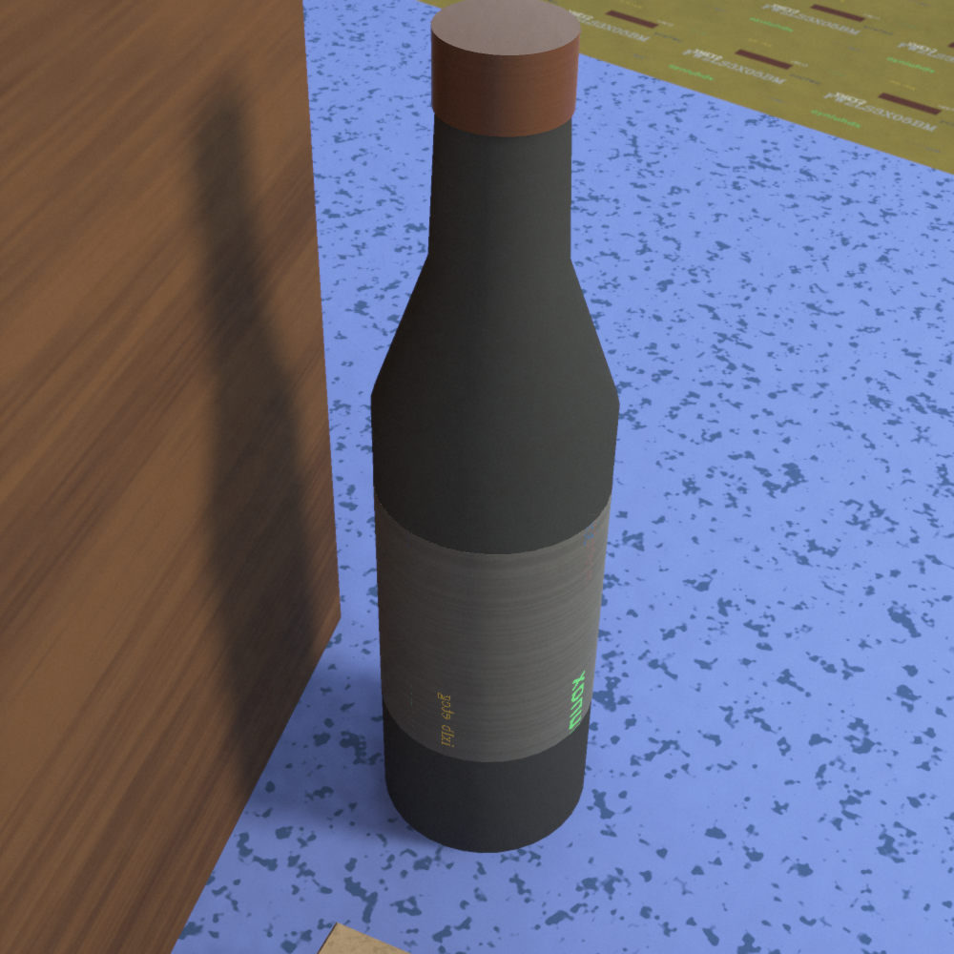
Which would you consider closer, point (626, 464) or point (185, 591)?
point (185, 591)

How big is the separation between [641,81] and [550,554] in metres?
0.537

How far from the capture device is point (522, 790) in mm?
399

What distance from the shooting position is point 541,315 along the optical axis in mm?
316

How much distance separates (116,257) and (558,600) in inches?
5.41

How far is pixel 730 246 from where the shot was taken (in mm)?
679

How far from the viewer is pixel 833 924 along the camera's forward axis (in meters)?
0.397

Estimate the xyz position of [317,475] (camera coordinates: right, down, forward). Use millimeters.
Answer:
(-48, 0, 433)

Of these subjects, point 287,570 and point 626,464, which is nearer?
point 287,570

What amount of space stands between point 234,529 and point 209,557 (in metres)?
0.015

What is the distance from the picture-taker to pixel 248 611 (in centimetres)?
39.7

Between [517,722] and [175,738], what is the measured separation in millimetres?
88

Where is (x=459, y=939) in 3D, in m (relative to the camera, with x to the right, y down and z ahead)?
(-0.005, 0.125, 0.392)

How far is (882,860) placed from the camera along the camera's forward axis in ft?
1.359

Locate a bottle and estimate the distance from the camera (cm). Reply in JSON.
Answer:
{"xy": [493, 452], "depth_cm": 32.4}

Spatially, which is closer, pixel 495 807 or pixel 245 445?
pixel 245 445

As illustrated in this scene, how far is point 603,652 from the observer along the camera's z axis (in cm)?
47.6

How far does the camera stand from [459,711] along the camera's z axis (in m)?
0.377
